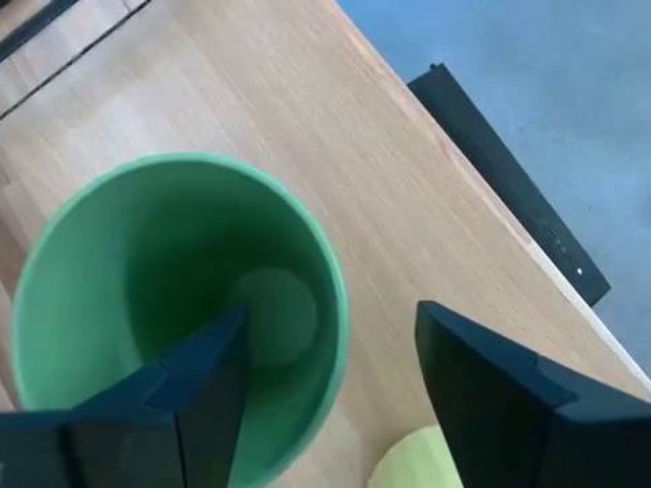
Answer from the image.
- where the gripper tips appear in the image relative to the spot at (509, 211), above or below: below
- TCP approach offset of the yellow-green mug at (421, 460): 6.6 cm
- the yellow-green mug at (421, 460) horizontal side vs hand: right
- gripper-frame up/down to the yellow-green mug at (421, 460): down 11.5 cm
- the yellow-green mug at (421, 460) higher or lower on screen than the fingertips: lower
